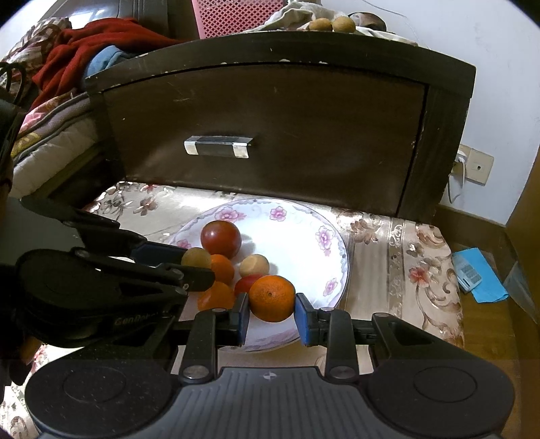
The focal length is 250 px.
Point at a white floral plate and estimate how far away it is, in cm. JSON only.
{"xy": [302, 247], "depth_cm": 25.5}
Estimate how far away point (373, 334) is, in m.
0.081
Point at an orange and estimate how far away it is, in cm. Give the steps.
Position in the image: (272, 293)
Edges: (272, 275), (272, 321)
Size in pixels = 321 - 275 = 46 px
True size ~ 2.6 cm
Distance = focal length * true size / size in pixels = 250 * 2.6 / 46 = 14.1 cm
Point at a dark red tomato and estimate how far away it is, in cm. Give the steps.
Position in the image: (220, 236)
Edges: (200, 233), (241, 243)
Size in pixels = sqrt((241 - 200)**2 + (243 - 233)**2) = 42 px
True size ~ 4.1 cm
Distance = focal length * true size / size in pixels = 250 * 4.1 / 42 = 24.4 cm
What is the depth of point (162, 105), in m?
0.275
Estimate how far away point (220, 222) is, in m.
0.242
